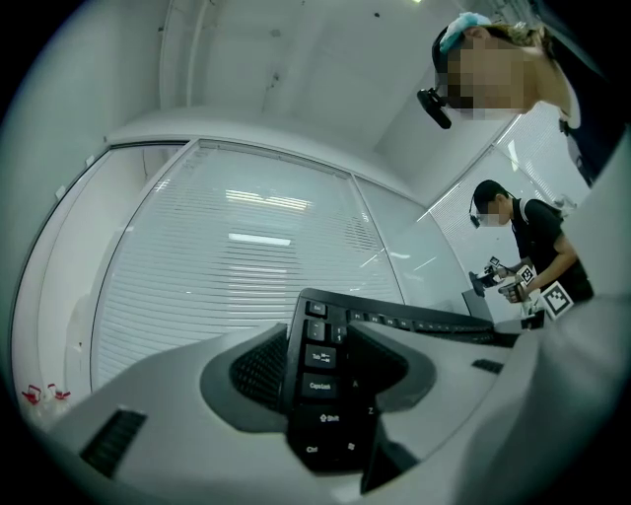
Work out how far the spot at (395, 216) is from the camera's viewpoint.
42.4 in
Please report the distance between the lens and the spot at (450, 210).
54.0 in
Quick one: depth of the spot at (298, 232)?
25.5 in
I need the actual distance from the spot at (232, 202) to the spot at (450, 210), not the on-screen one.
83.3 in
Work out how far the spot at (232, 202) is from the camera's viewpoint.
23.3 in
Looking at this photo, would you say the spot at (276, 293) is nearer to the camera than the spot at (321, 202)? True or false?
true
